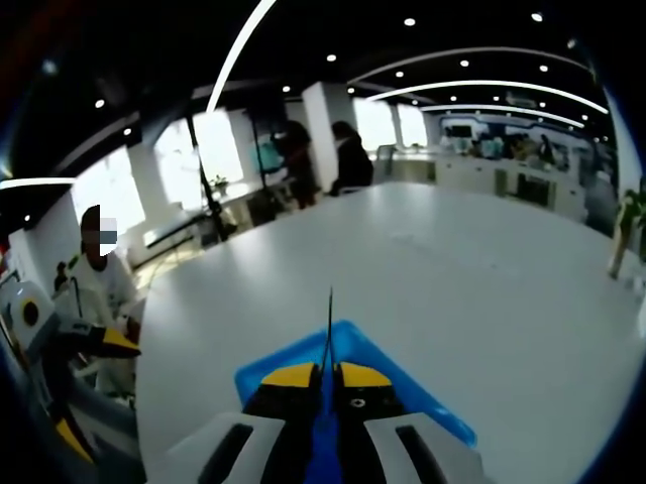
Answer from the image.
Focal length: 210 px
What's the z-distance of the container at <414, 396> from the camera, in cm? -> About 12.2cm.
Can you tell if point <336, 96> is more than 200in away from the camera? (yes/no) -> No.
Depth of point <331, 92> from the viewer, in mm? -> About 2975mm.
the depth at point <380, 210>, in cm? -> About 66.6cm.
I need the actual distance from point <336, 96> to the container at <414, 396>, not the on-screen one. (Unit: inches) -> About 166.0in.
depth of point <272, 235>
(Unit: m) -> About 0.634m.
